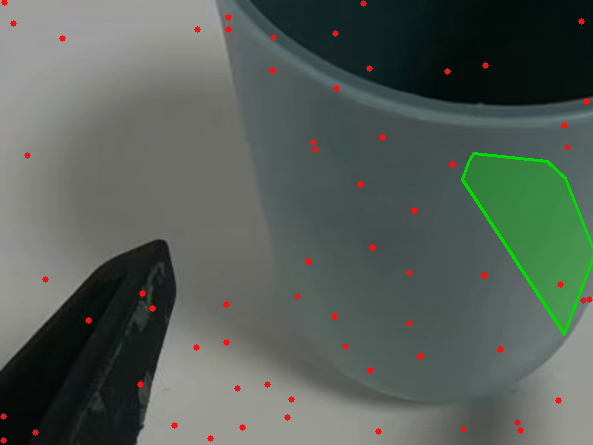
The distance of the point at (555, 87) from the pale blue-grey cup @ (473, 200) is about 7.6 centimetres.
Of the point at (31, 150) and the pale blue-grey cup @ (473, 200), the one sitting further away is the point at (31, 150).
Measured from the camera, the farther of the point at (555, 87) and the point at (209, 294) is the point at (209, 294).
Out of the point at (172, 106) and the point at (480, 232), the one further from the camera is the point at (172, 106).
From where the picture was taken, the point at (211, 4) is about 25.7 centimetres away.
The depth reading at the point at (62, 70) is 24.7 centimetres.
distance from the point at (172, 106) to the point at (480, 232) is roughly 14.2 centimetres
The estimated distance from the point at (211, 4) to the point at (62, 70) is 4.6 centimetres.
